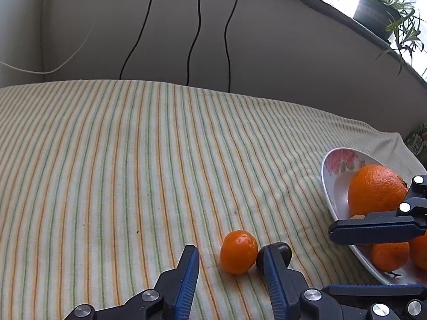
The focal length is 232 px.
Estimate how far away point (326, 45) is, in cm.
41.0
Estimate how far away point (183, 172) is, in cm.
18.7
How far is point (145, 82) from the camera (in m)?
0.253
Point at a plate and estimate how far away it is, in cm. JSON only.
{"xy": [334, 168], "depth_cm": 22.1}
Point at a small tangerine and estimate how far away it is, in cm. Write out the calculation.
Position in the image: (238, 253)
Edges: (233, 275), (243, 230)
Apparent size = √((243 - 233)² + (275 - 230)²) = 46 px
Actual size ≈ 2.9 cm
Depth = focal length × actual size / apparent size = 232 × 2.9 / 46 = 14.6 cm
